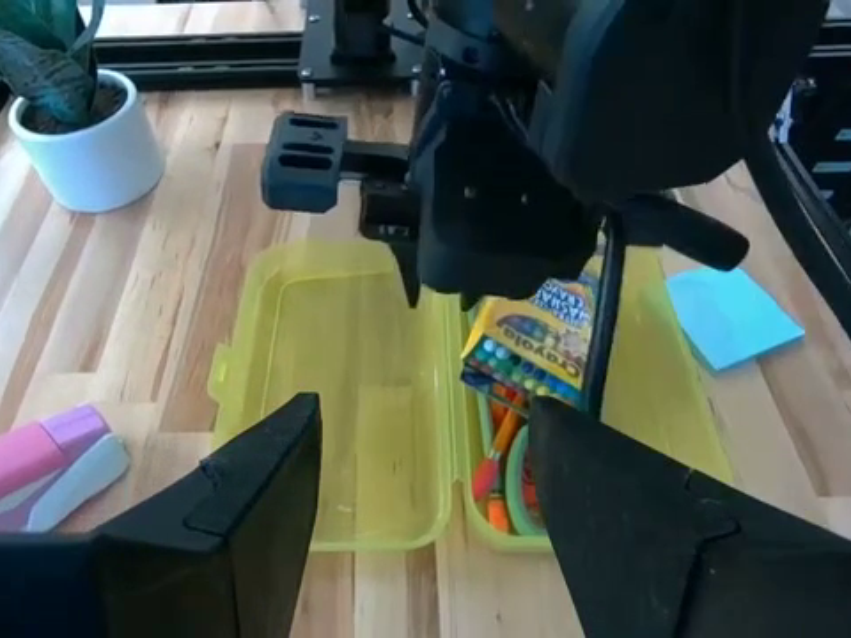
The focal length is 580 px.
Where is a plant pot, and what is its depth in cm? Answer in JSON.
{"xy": [98, 165], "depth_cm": 44.6}
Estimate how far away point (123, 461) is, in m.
0.335
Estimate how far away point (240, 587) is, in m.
0.060
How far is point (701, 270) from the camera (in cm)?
41.3
